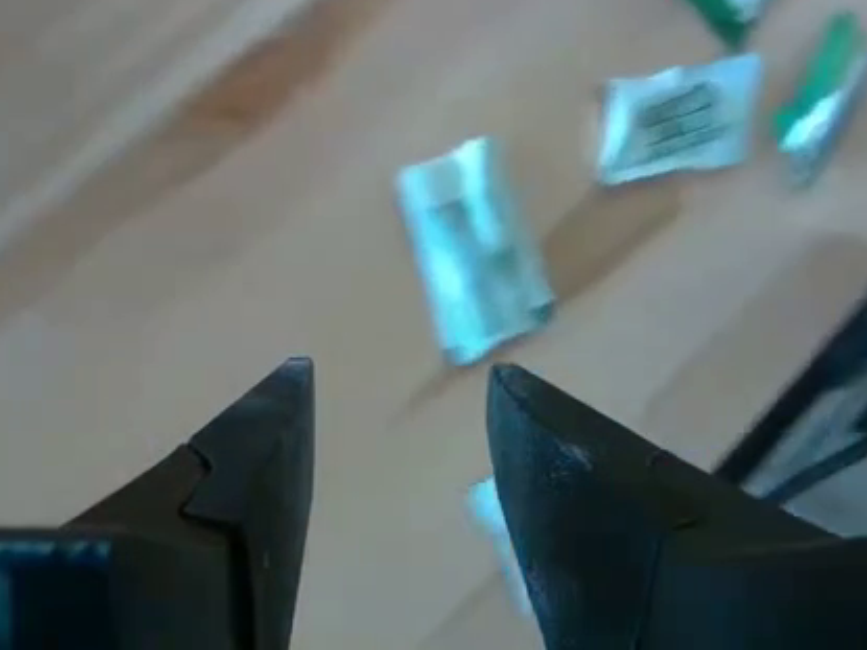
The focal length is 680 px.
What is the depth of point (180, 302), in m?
0.16
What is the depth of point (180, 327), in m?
0.16
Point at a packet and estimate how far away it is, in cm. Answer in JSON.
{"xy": [673, 113], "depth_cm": 20.7}
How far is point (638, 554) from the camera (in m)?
0.06
